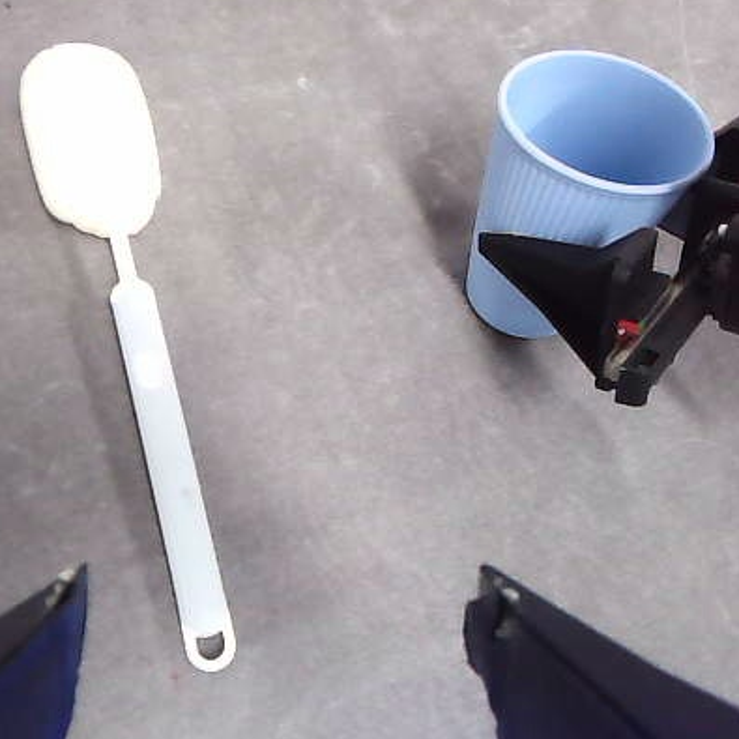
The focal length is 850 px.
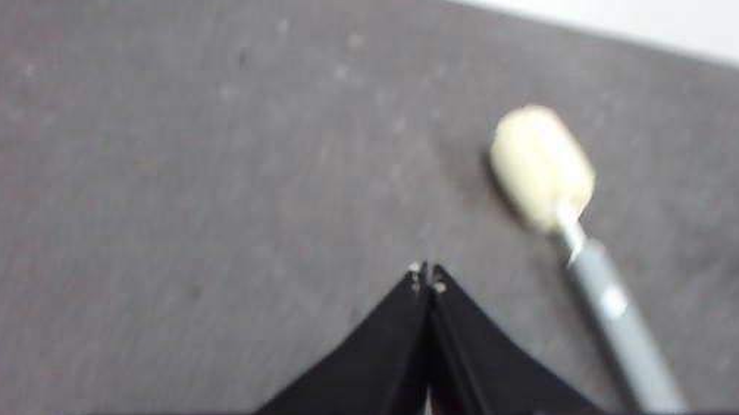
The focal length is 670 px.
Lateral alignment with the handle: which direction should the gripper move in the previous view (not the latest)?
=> left
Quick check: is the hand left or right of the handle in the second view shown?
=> left
